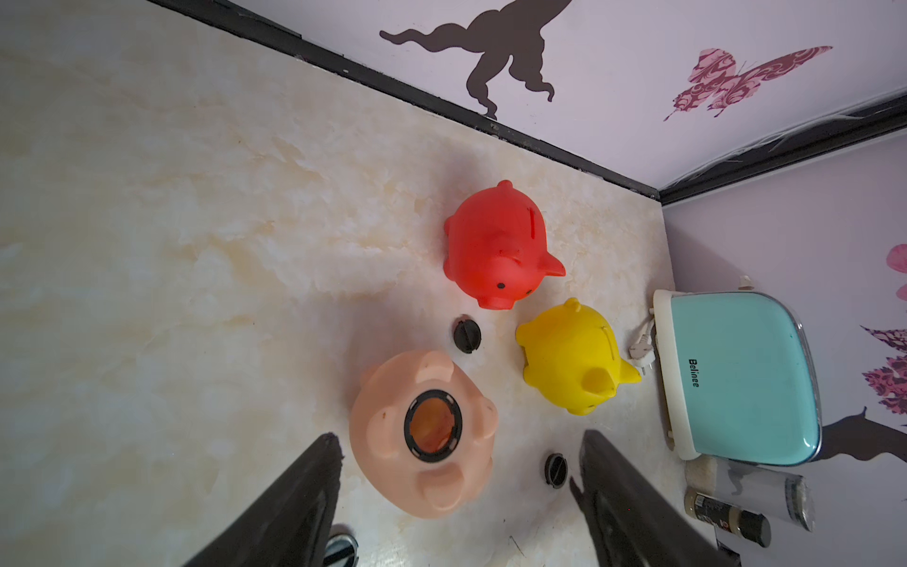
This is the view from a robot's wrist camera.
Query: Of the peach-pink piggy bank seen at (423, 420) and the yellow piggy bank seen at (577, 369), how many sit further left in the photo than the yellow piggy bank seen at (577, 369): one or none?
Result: one
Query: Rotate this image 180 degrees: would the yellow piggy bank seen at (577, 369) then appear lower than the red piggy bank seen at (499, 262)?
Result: no
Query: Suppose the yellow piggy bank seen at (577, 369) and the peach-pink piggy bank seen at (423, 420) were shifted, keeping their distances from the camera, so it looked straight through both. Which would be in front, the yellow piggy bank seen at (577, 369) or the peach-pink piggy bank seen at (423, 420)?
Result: the peach-pink piggy bank
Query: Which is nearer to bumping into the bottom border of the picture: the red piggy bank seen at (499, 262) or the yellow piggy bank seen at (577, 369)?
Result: the yellow piggy bank
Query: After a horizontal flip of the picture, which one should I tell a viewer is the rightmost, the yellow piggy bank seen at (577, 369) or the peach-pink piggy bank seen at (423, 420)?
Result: the peach-pink piggy bank
